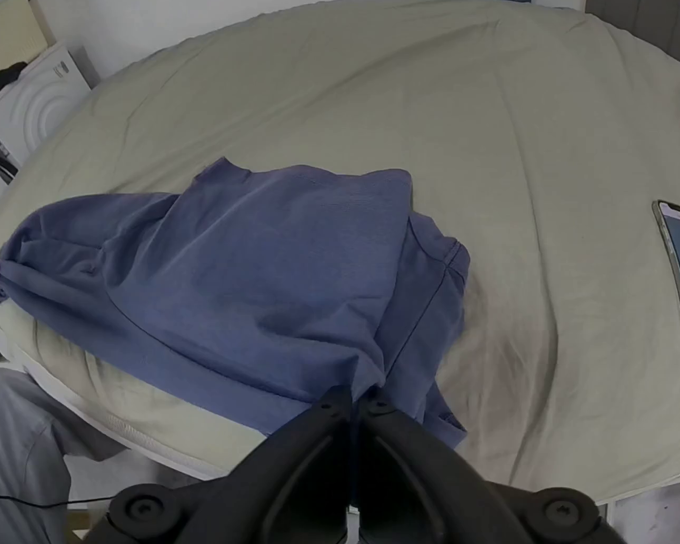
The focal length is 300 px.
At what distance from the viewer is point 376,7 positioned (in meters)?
0.525

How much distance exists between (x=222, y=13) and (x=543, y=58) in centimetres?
113.1

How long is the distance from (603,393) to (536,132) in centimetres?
23.0

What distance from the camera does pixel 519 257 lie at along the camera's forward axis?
0.169m

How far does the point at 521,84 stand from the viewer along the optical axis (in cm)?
26.2

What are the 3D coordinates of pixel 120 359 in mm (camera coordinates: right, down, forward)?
(-169, 68, 185)

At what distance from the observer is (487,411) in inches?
5.25

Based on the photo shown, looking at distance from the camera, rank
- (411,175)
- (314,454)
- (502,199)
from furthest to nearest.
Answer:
(411,175) → (502,199) → (314,454)

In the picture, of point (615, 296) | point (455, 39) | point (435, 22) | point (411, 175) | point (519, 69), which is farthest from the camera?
point (435, 22)

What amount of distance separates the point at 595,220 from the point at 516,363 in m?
0.133

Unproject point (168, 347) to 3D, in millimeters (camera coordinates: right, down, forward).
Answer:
(-120, 53, 184)

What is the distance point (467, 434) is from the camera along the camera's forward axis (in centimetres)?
13.0

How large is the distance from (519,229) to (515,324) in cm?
6.9

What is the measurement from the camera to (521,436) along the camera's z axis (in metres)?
0.122

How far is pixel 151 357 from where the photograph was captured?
7.16 inches

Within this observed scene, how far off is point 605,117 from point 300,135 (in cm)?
34.4

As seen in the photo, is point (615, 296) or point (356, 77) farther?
point (356, 77)

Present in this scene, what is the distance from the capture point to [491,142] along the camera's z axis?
0.732 ft

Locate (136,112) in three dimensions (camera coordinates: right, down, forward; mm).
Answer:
(-398, -301, 438)

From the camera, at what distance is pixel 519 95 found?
252 millimetres

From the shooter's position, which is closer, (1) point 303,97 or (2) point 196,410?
(2) point 196,410

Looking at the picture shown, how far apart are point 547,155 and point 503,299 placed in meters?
0.151

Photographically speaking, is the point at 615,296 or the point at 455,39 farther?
the point at 455,39
